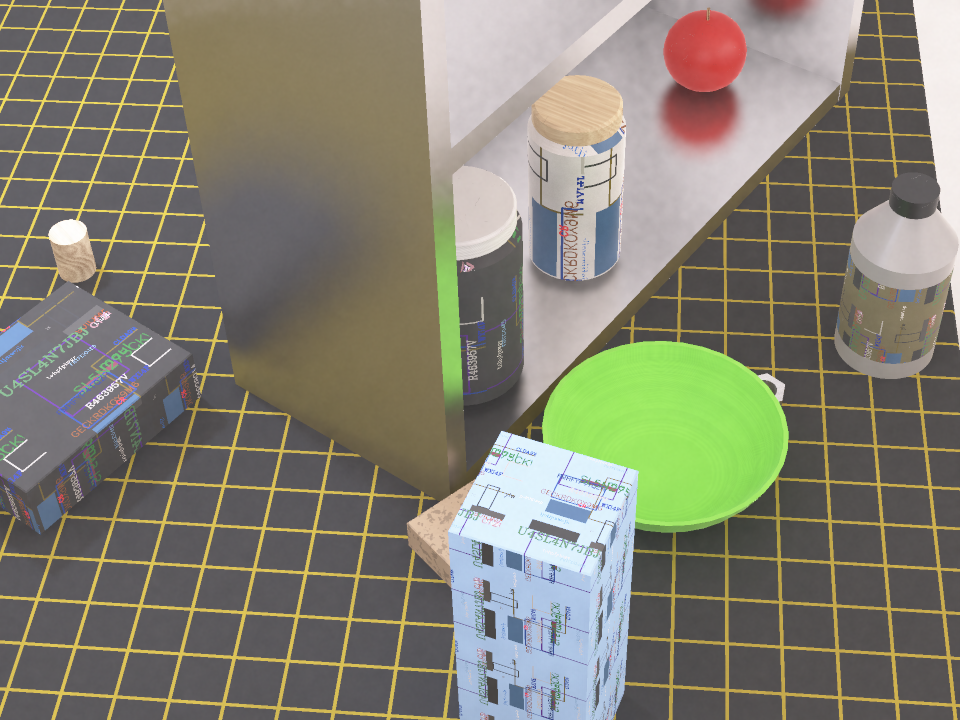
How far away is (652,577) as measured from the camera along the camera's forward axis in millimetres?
1049

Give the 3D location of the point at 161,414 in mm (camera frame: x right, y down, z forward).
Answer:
(-210, 36, 1133)

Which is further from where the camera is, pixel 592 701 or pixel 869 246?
pixel 869 246

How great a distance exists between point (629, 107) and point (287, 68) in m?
0.48

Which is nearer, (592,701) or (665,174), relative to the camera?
(592,701)

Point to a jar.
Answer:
[576, 178]

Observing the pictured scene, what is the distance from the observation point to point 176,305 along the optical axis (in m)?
1.22

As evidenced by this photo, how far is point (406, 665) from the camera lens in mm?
1010

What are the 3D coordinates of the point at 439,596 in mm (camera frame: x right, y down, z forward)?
(-25, 144, 1044)

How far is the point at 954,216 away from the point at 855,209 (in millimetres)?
1464

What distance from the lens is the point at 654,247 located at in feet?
4.02

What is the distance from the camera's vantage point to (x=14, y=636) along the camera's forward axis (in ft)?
3.38

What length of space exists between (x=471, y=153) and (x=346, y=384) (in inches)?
8.58

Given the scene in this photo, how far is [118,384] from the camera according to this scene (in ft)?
3.65

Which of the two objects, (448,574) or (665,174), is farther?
(665,174)

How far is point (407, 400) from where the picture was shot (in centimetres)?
104.3

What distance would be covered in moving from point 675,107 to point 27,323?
520 millimetres

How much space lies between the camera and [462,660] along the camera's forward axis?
2.962 ft
